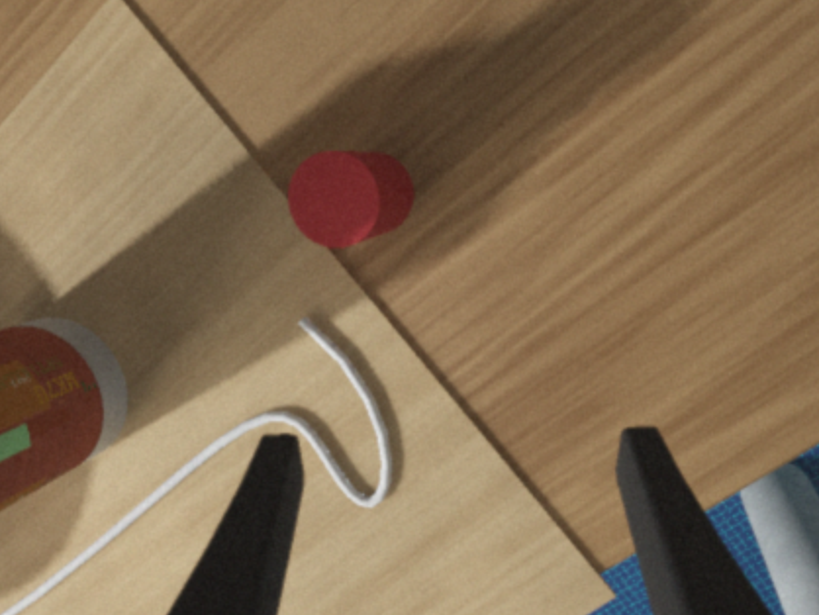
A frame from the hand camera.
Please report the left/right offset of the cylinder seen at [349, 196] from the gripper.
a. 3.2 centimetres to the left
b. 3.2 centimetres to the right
a. 3.2 centimetres to the left
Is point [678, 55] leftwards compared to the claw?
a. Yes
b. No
b. No
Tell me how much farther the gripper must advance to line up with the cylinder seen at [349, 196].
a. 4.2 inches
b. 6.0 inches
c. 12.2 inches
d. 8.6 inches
a. 4.2 inches
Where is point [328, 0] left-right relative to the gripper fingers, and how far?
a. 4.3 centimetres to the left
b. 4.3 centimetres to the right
a. 4.3 centimetres to the left
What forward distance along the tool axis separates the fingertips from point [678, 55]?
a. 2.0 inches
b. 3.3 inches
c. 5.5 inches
c. 5.5 inches
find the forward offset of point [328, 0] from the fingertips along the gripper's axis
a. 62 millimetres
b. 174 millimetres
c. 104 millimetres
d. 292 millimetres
b. 174 millimetres
